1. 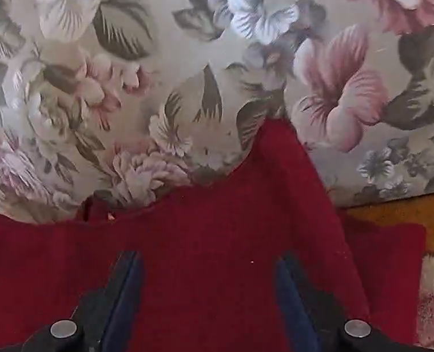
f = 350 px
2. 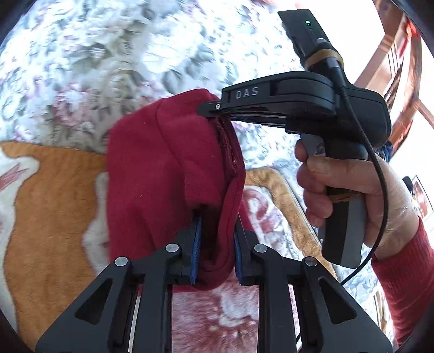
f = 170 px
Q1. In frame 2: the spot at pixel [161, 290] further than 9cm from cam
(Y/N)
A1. N

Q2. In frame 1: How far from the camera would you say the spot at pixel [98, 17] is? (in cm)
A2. 21.0

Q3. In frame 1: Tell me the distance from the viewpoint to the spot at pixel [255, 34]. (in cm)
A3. 18.1

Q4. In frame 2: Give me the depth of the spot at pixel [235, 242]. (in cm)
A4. 8.8

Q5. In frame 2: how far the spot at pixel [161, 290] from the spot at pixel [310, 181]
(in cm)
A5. 11.8

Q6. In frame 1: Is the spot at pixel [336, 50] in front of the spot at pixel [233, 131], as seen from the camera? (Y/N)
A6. Y

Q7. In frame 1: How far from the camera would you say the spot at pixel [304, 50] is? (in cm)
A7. 17.5

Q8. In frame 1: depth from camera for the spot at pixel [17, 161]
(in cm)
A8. 30.4

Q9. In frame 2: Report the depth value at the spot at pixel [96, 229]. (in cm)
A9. 16.1

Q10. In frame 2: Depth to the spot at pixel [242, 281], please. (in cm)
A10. 6.5

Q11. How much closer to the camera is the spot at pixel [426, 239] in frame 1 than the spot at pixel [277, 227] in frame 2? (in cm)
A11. 13.4

